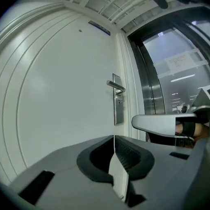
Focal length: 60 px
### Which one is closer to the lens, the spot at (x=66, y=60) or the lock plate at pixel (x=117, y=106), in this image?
the spot at (x=66, y=60)

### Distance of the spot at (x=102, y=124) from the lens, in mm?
~284 millimetres

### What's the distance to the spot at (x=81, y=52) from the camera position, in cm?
~27.3 centimetres

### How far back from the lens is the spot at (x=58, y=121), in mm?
~188 millimetres

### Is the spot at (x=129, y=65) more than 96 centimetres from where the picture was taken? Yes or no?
no

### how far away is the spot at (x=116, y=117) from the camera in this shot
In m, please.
~0.332 metres

